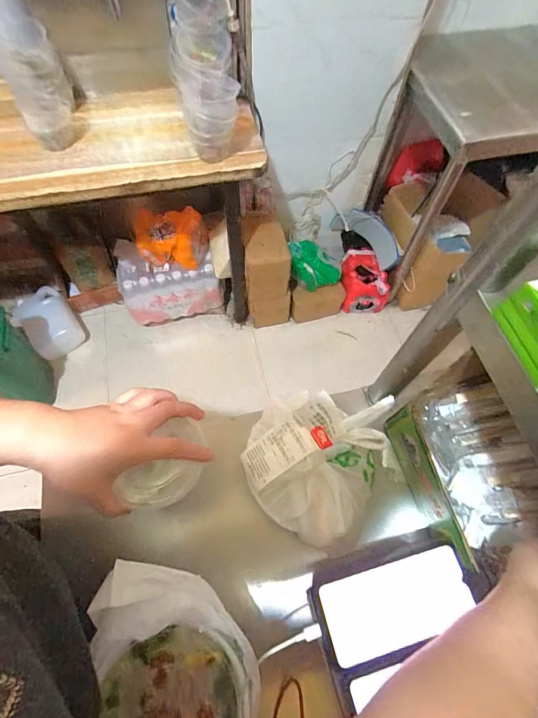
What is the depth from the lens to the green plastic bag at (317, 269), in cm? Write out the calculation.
Edges: (290, 269), (340, 269)
Physical size parallel to the image plane ≈ 19.1 cm
Size in pixels = 340 - 290 = 50 px
Focal length ≈ 360 px
Distance from the camera = focal length · physical size / size in pixels = 360 · 19.1 / 50 = 137.5 cm
